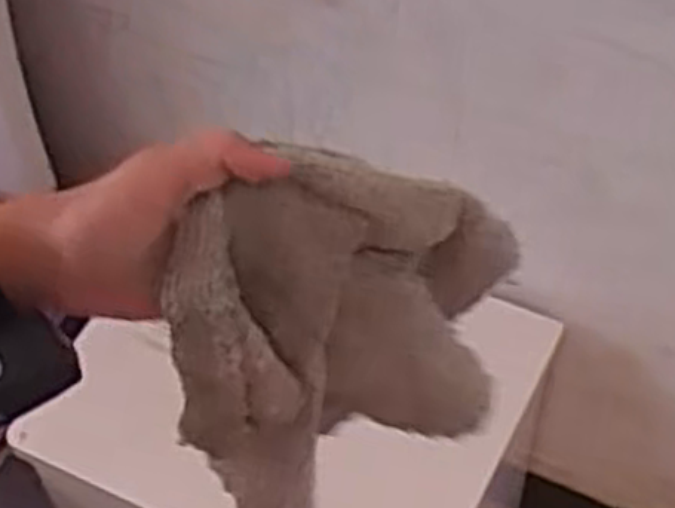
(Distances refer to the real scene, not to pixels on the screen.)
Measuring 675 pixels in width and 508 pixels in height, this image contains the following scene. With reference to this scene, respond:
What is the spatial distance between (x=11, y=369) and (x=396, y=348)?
17.3 centimetres

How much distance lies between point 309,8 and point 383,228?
0.619m

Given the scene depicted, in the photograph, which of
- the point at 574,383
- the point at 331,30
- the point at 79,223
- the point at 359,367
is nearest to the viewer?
the point at 79,223

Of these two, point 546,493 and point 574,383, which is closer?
point 574,383

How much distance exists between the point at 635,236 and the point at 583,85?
192 mm

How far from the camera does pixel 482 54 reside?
1.044m

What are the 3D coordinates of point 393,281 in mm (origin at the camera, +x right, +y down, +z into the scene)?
(25, 12, 524)

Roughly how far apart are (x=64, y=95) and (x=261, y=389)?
0.995 meters

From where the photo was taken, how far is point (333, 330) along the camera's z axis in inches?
20.56

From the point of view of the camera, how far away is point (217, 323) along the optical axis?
0.480 metres

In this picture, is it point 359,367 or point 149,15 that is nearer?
point 359,367

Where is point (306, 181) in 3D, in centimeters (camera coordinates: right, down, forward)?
(-1.3, -3.0, 49.7)

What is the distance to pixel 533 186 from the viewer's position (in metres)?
1.155

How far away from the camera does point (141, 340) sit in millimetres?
1234

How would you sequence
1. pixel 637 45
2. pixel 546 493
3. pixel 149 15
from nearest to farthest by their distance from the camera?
pixel 637 45 → pixel 149 15 → pixel 546 493

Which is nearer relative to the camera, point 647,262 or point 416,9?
point 416,9

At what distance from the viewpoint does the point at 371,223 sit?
50.9 cm

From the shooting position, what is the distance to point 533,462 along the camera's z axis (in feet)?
4.975

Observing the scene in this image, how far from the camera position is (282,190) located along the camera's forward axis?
49.4 centimetres

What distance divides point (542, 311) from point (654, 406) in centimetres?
17.7

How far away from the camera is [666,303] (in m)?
1.190

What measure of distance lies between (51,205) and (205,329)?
0.084 m

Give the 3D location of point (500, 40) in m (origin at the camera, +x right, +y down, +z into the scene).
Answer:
(0.141, -0.184, 1.022)
